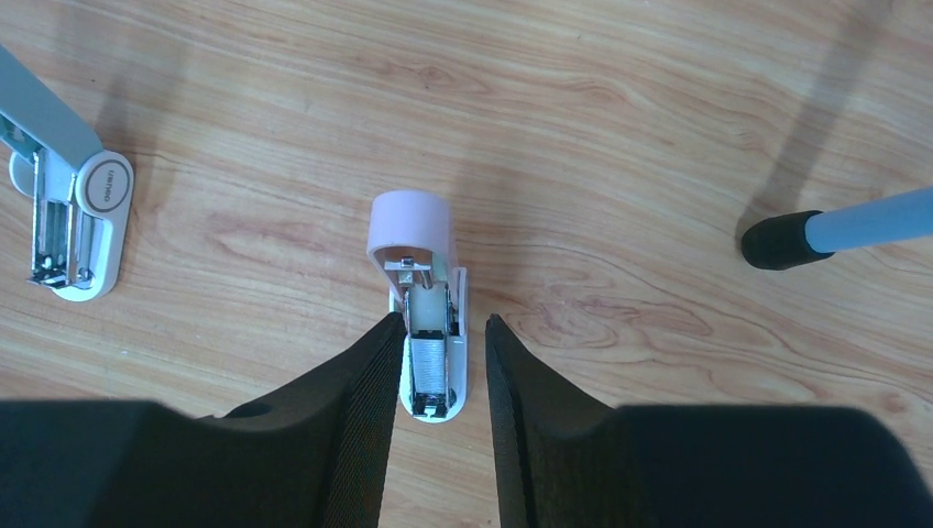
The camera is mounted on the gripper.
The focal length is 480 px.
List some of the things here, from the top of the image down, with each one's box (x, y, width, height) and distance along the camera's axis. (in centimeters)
1. white stapler: [0, 46, 134, 255], 16.9 cm
2. white stapler: [367, 190, 102, 234], 12.4 cm

